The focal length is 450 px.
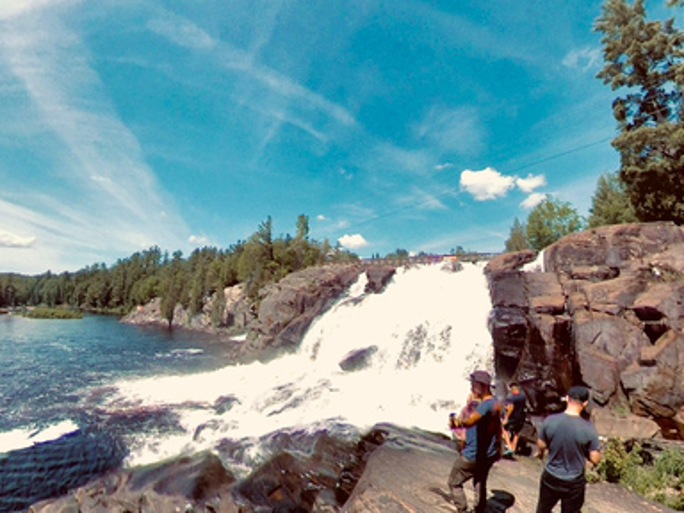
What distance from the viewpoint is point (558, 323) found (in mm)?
21201

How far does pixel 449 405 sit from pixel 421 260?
26.8 meters

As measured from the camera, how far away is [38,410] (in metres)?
23.6

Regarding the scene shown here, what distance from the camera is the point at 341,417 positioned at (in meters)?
20.3

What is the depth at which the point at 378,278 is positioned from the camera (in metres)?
39.4

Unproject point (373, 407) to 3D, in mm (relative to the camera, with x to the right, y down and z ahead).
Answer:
(1003, 7243, 21821)

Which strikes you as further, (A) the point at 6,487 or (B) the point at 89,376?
(B) the point at 89,376

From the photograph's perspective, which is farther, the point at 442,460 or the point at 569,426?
the point at 442,460

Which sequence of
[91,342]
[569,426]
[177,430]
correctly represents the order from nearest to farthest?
[569,426] < [177,430] < [91,342]

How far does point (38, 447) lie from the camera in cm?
1819

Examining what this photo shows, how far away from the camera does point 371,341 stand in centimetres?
3141

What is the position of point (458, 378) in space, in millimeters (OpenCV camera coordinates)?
(5052, 6224, 24069)

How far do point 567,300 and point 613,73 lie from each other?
1834cm

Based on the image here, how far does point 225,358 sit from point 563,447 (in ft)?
142

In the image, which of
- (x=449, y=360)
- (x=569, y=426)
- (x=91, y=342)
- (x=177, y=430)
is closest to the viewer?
(x=569, y=426)

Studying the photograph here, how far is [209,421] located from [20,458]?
9.18 m

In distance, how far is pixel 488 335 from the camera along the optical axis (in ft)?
81.1

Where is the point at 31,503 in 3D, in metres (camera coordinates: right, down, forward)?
(-11.78, 9.42, 13.80)

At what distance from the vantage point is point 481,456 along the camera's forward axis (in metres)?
7.21

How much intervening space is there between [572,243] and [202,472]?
20323mm

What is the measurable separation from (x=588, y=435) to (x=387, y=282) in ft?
105

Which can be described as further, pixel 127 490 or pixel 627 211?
pixel 627 211

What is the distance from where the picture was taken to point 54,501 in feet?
41.2
